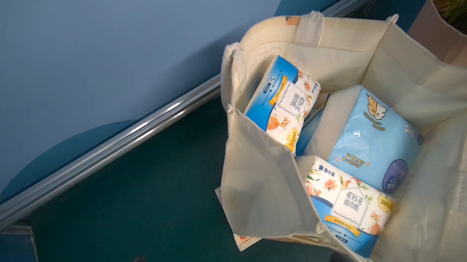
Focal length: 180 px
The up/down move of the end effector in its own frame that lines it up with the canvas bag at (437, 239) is 7.7 centimeters down.
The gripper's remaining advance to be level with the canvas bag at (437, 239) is 6.7 centimeters.
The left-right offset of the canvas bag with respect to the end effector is 21.0 centimeters to the right.
